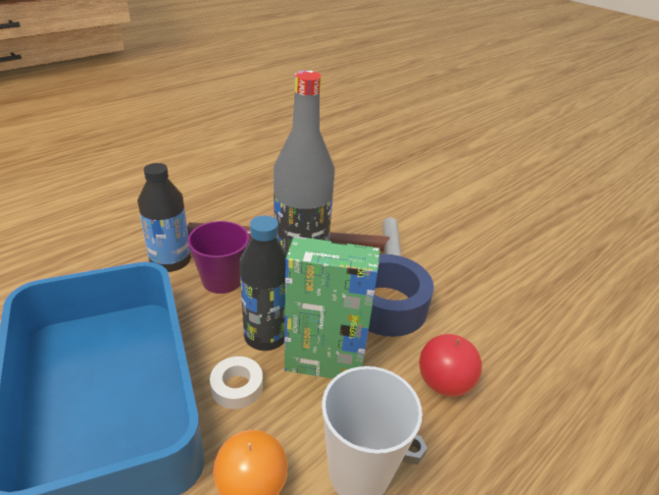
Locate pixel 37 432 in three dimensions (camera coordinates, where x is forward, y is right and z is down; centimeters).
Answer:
(53.0, -30.3, 19.2)

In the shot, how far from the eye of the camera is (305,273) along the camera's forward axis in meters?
0.516

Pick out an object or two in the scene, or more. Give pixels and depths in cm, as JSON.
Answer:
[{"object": "cup", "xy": [368, 423], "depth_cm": 52.2}, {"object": "bottle", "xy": [304, 170], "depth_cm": 60.0}]

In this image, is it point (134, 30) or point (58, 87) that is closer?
point (58, 87)

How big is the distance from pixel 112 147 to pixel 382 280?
2.091 ft

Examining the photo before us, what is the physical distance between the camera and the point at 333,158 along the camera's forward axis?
104.7 centimetres

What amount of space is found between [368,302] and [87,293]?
1.179ft

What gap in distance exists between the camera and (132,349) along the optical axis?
624 mm

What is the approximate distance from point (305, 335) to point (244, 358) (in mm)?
86

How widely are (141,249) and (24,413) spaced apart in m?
0.293

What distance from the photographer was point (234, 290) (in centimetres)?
72.2

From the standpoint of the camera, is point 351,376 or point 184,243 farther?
point 184,243

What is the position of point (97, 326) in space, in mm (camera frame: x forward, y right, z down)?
(649, -294, 100)

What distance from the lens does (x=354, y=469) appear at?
44.6 cm

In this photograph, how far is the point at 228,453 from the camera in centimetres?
46.6

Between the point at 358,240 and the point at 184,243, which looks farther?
the point at 358,240

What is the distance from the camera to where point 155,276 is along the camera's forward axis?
65.1cm

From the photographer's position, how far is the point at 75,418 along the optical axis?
54.5 cm
